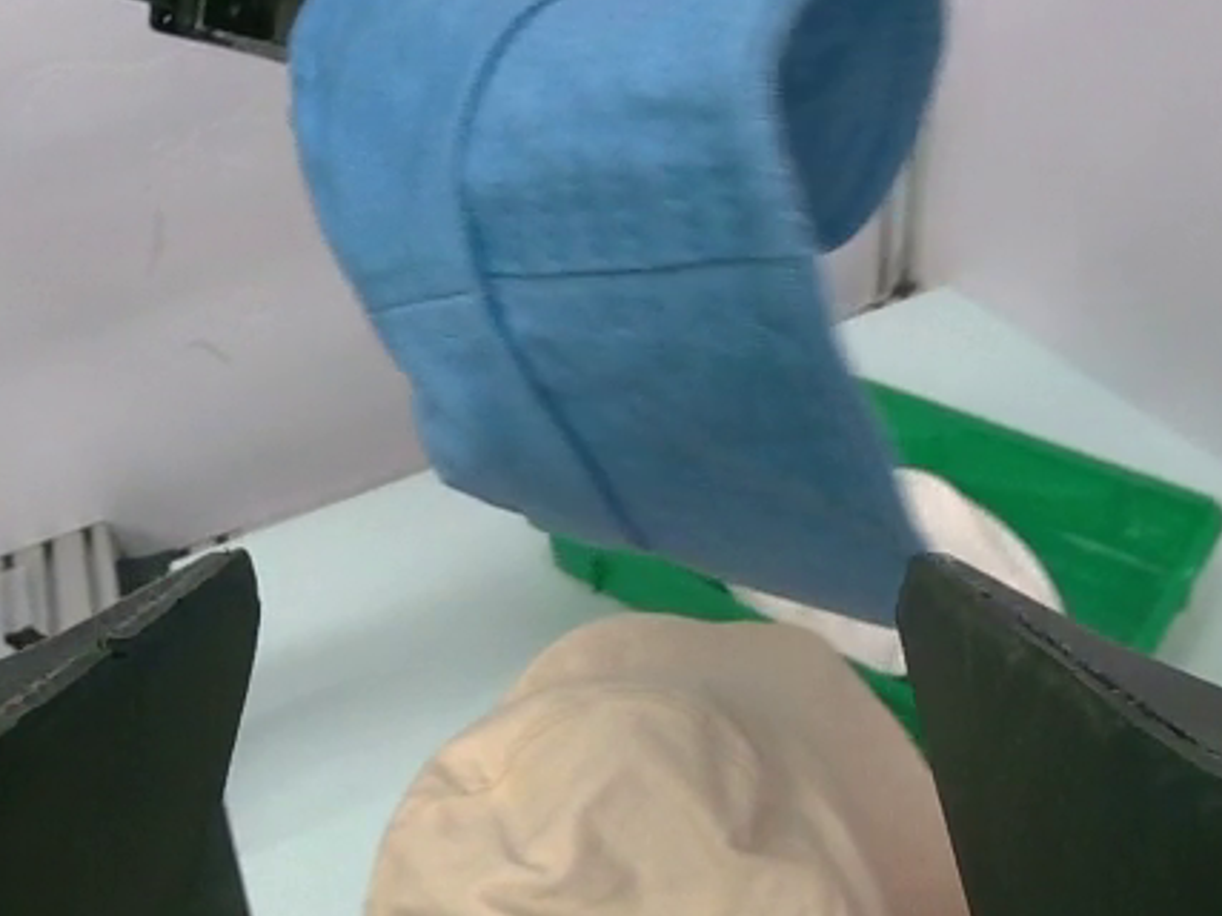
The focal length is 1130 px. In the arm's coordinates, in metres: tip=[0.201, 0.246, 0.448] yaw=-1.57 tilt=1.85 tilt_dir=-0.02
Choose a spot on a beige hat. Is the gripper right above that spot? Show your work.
Beige hat: at (665, 897)
Spot straight below the gripper: below the image
Offset right in the image ≈ 0.008 m
Offset up in the image ≈ 0.075 m
Image right, in the arm's axes = (cos(yaw), sin(yaw)) = (cos(-1.57), sin(-1.57)) = (0.001, -1.000)
Image up, in the arm's axes = (-sin(yaw), cos(yaw)) = (1.000, 0.001)
Move = offset right · image right + offset up · image up = 0.008 · (0.001, -1.000) + 0.075 · (1.000, 0.001) = (0.075, -0.008) m
Target = tip + move = (0.201, 0.246) + (0.075, -0.008) = (0.276, 0.238) m
Distance to move = √(0.075² + (-0.008)²) = 0.075 m
Lined up (within 0.02 m)? 0.075 ≥ 0.02, so no
